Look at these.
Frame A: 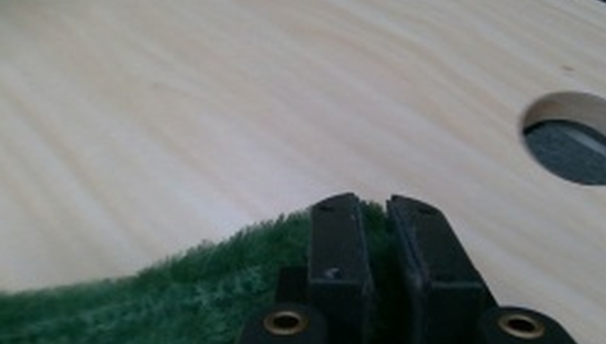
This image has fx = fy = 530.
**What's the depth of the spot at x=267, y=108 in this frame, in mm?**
235mm

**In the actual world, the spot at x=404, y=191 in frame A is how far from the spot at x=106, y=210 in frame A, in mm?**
116mm

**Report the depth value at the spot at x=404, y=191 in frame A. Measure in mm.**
204mm

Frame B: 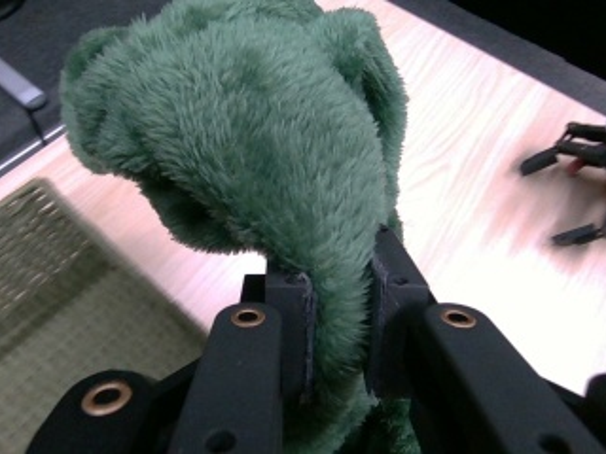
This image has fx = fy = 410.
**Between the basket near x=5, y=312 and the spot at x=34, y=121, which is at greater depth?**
The spot at x=34, y=121

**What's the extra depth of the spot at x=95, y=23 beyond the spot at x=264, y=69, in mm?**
1445mm

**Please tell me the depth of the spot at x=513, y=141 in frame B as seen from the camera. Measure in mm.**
518mm

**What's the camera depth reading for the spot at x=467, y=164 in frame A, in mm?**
210mm

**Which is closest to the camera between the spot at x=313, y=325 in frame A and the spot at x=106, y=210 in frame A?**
The spot at x=313, y=325 in frame A

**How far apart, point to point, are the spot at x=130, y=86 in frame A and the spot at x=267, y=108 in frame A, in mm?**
66mm

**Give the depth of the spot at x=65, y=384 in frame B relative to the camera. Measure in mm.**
337mm

